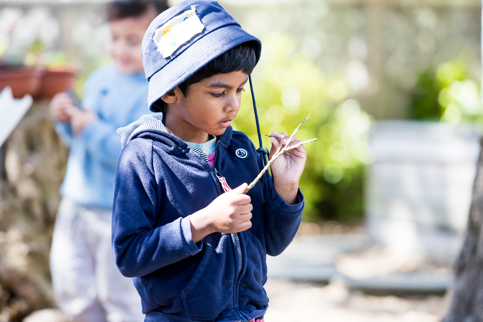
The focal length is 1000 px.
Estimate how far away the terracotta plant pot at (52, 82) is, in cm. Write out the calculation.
Endpoints: (34, 97), (74, 71)
True span ≈ 31.2 cm
Span in the image = √((74 - 34)² + (97 - 71)²) = 48 px
Depth = focal length · true span / span in the image = 1000 · 31.2 / 48 = 650.0 cm
